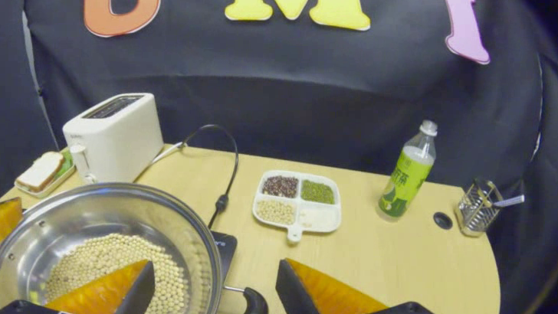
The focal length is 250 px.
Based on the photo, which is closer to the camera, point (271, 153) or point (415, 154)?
point (415, 154)

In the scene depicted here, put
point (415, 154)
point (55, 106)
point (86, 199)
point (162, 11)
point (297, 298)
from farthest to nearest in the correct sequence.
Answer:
point (55, 106)
point (162, 11)
point (415, 154)
point (86, 199)
point (297, 298)

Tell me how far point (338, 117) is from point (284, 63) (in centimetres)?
20.2

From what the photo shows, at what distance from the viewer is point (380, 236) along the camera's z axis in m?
0.401

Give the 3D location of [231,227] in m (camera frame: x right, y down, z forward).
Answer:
(-0.073, 0.131, 0.379)

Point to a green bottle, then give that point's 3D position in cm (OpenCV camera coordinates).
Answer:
(407, 171), at (22.3, 2.4, 38.2)

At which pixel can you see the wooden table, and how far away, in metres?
(398,257), 0.358 metres

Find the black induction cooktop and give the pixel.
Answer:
(223, 246)

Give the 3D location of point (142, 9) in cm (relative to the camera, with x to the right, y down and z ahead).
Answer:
(-32.0, -45.8, 46.7)

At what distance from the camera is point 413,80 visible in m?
0.560

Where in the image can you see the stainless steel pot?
(103,273)

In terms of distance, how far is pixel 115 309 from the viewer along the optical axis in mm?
68

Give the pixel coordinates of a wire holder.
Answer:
(478,207)

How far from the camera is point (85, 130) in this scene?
1.012 feet

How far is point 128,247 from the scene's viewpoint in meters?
0.236

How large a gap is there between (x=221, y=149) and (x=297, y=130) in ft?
0.712

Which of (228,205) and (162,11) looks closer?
(228,205)

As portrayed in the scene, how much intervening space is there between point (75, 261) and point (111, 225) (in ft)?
0.247

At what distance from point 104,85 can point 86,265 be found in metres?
0.616

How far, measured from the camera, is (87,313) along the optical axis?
5.8 centimetres

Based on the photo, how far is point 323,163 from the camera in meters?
0.689

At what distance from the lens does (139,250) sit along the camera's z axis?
0.237 metres
